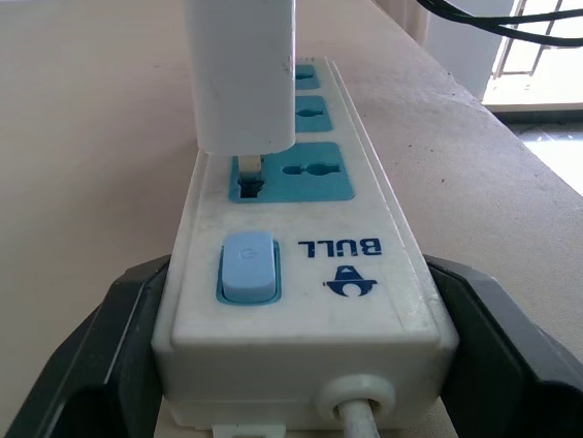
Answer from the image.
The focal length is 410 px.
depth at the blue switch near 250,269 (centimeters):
8
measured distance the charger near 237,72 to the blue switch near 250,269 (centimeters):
4
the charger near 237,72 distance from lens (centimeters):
8
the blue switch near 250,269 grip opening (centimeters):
1
